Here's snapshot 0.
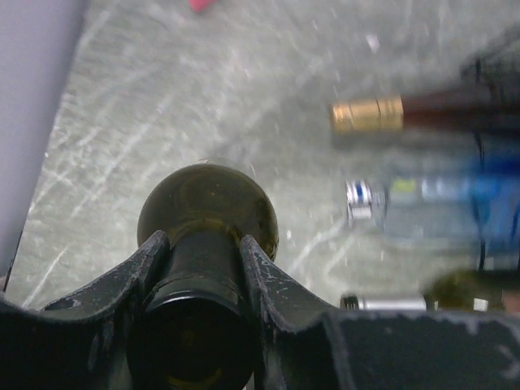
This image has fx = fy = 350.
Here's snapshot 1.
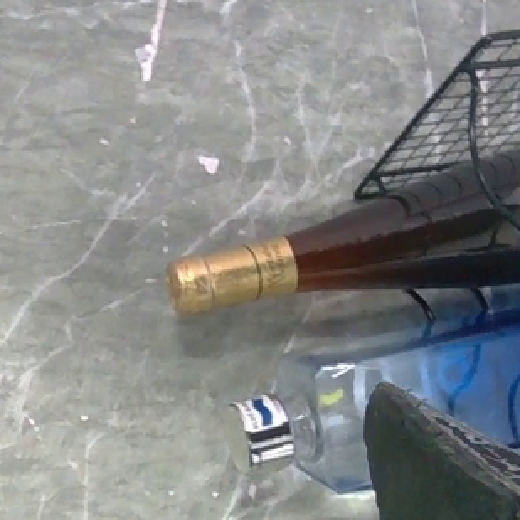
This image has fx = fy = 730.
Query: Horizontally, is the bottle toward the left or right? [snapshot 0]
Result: left
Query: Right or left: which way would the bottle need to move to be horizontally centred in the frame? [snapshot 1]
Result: left
